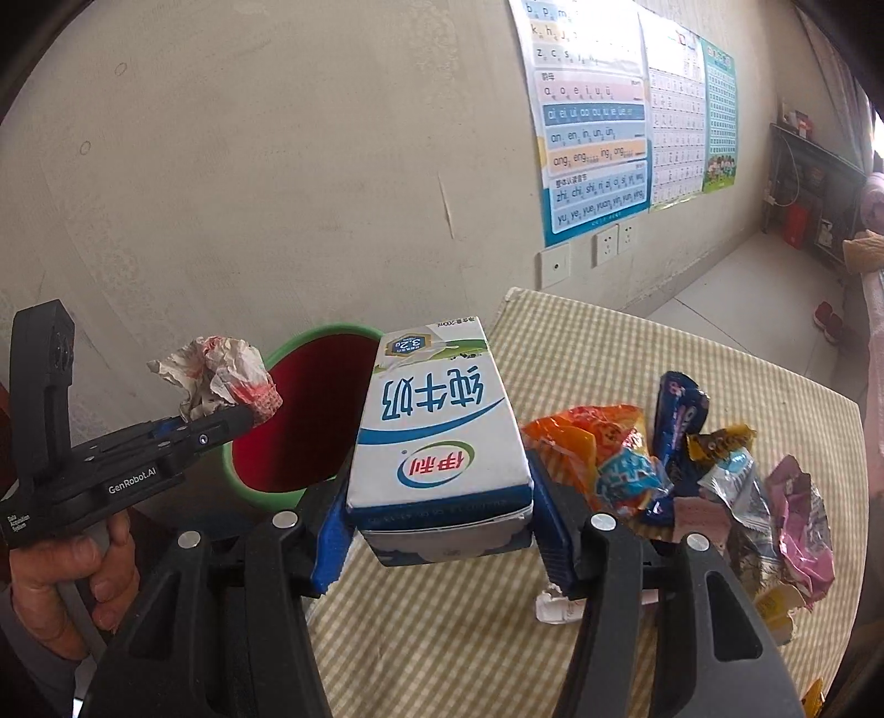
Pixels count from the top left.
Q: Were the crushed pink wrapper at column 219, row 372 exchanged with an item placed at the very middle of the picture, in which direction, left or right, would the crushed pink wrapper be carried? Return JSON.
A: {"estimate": "right"}
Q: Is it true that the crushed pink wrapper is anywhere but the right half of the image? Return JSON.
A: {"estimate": "yes"}
